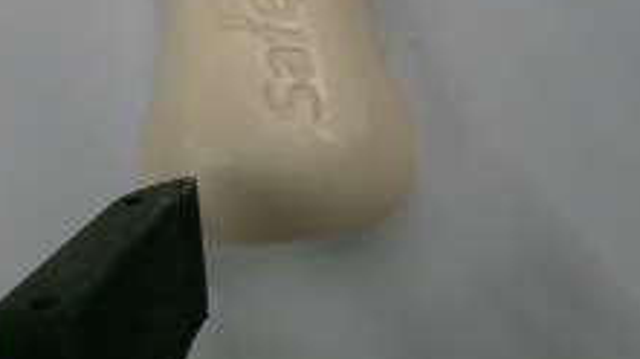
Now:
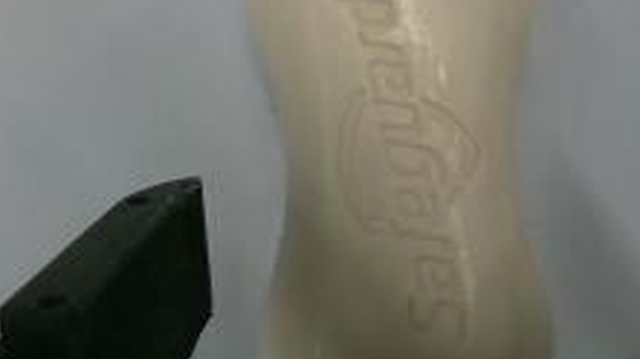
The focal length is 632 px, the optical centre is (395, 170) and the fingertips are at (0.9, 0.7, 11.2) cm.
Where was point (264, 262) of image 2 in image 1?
[141, 85]
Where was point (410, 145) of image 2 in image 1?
out of view
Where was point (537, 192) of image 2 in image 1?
[402, 48]
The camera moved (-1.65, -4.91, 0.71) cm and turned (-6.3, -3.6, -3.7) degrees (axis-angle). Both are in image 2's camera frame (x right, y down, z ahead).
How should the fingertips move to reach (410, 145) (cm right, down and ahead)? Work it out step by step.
Same point in image 1: out of view, so can't triangulate
Depth by eye: about 10.3 cm
Right of the camera = (x - centre x) * depth / focal length = (410 - 395) * 10.3 / 632 = 0.2 cm
Down from the camera = (y - centre y) * depth / focal length = (145 - 170) * 10.3 / 632 = -0.4 cm
From the fingertips = (right, down, depth) - fingertips = (0.2, -0.4, 10.3) - (0.9, 0.7, 11.2) = (-0.7, -1.1, -0.9) cm
Between the fingers? maybe
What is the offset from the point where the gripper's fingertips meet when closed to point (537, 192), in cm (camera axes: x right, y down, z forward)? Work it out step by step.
Same point in image 1: (402, 48)
Lens distortion: small
Without the rotation = (402, 48) rotated by (6.3, 3.6, 3.7) degrees = (453, -24)
Parallax in y = -24 - 192 = -216 px
Pixels from centre = -24 - 170 = -194 px
Depth = (focal length * move down - pixels from centre * move ahead) / parallax = (632 * (-4.91) - (-194) * 0.71) / (-216) = (-3103.12 - (-137.74)) / (-216) = -2965.38 / (-216) = 13.7 cm
Right of the camera = (x - centre x) * depth / focal length = (537 - 395) * 13.7 / 632 = 3.1 cm
Down from the camera = (y - centre y) * depth / focal length = (192 - 170) * 13.7 / 632 = 0.5 cm
From the fingertips = (right, down, depth) - fingertips = (3.1, 0.5, 13.7) - (0.9, 0.7, 11.2) = (2.2, -0.2, 2.5) cm
Between the fingers? no
